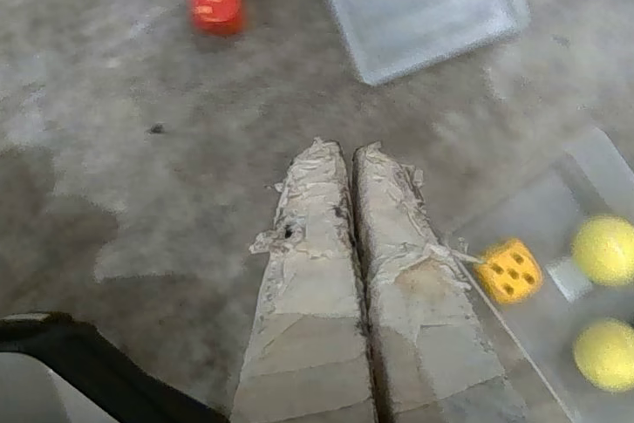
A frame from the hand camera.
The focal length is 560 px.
If you stood in front of the camera looking at it, would the yellow die at column 507, row 271 be on your right?
no
If the yellow die at column 507, row 271 were knocked directly away from the red die at column 215, row 4, would it slide toward the right or left edge of the picture?
right
If the picture loses rows of pixels from its top, does the yellow die at column 507, row 271 outlast the red die at column 215, row 4?
yes
Suppose two copies of the red die at column 215, row 4 slid sideways at the same speed in opposite directions. Which way, left or right, is the one that exits the photo first going?
left
